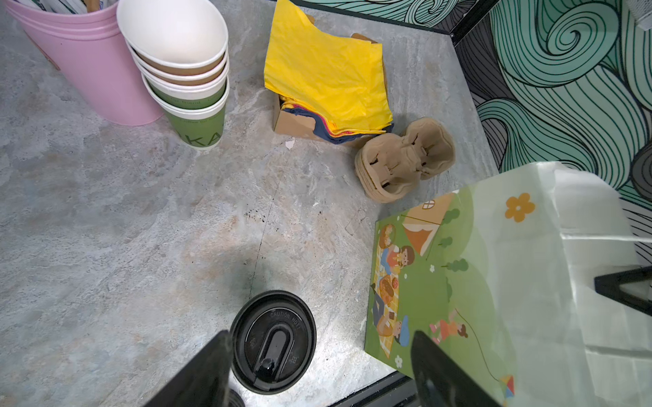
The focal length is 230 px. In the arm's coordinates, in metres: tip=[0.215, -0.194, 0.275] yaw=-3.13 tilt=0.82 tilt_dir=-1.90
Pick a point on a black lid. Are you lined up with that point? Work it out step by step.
Black lid: at (272, 328)
Spot straight below the gripper: (271, 304)
Gap right in the picture ≈ 0.003 m
Gap up in the picture ≈ -0.020 m
Picture right, in the arm's axes = (cos(yaw), sin(yaw)) = (cos(-3.13), sin(-3.13)) = (-1.000, -0.012)
Picture up, in the arm's axes = (-sin(yaw), cos(yaw)) = (0.012, -1.000)
Move = gap right * picture right + gap up * picture up = 0.003 * (-1.000, -0.012) + (-0.020) * (0.012, -1.000) = (-0.003, 0.020) m
Goal = tip + move = (0.215, -0.194) + (-0.003, 0.020) = (0.212, -0.174) m
Length of the move = sqrt((-0.003)^2 + 0.020^2) = 0.02022 m
Lined up (within 0.02 m)? 0.02022 >= 0.02, so no
